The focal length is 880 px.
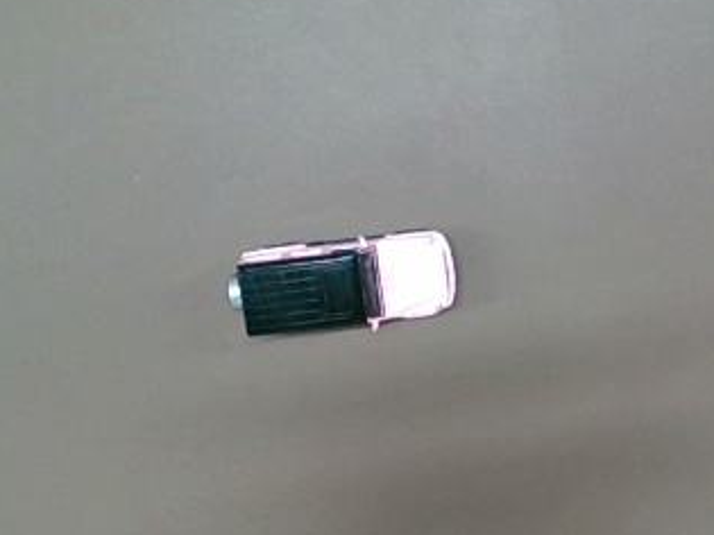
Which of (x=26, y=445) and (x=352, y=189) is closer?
(x=352, y=189)

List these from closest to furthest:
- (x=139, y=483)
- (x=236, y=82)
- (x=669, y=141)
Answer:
(x=669, y=141)
(x=236, y=82)
(x=139, y=483)

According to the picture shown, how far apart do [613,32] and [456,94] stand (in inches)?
3.92

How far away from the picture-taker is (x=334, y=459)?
0.569 m

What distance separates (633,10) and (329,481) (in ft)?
1.142

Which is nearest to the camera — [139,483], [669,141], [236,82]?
[669,141]

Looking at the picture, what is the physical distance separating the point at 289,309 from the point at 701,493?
286mm

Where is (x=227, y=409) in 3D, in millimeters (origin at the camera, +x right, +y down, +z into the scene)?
(-80, 91, 575)

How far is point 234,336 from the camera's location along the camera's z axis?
569 millimetres

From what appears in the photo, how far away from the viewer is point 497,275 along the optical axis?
1.766 ft

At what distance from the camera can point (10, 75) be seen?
0.567 m

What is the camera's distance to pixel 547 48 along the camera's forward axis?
51.6 cm

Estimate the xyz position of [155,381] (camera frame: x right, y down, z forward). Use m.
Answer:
(-0.125, 0.073, 0.580)

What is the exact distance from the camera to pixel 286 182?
21.68 inches

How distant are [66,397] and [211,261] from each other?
13.1 cm

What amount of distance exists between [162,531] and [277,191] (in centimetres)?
23.6

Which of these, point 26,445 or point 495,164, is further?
point 26,445

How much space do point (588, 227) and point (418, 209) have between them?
0.105 metres

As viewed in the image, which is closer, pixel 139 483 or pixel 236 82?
pixel 236 82

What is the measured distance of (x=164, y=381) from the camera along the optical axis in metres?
0.579

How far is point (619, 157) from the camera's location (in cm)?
51.8

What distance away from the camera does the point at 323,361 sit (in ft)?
1.844

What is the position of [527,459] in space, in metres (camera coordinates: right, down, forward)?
(0.109, 0.123, 0.550)
